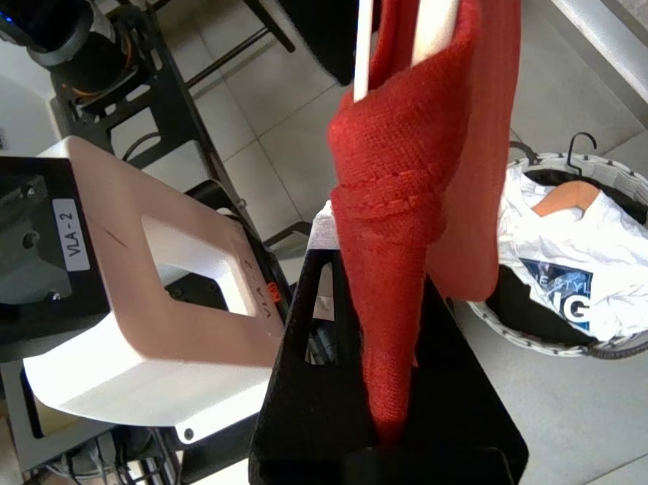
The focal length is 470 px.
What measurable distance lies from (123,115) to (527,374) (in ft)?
3.45

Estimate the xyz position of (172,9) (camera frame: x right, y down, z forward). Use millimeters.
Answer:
(-582, -896, 1799)

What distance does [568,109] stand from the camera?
1237 mm

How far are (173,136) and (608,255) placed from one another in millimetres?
720

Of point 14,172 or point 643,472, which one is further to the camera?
point 643,472

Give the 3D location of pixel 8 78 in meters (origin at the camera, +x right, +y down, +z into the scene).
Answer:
(-1.103, -0.574, 1.625)

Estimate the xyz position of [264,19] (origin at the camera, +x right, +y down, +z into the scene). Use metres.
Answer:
(-0.182, -0.678, 1.425)

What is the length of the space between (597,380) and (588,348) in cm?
38.1

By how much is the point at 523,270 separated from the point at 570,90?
2.147ft

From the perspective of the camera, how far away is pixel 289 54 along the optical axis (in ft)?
5.10

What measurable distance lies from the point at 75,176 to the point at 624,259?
0.83 metres

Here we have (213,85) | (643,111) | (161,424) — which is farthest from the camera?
(213,85)

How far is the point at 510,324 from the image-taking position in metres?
0.89

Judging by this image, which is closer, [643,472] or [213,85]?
[643,472]

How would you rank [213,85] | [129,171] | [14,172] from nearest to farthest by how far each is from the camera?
[14,172]
[129,171]
[213,85]

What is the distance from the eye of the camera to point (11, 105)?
1.59 m

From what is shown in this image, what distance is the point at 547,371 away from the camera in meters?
1.14

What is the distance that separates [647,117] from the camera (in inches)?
44.95

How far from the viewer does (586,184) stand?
33.95 inches

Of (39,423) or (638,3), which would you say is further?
(638,3)

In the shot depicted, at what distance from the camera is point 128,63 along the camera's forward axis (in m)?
0.56

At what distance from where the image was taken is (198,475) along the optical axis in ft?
1.42

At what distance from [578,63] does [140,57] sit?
1152mm
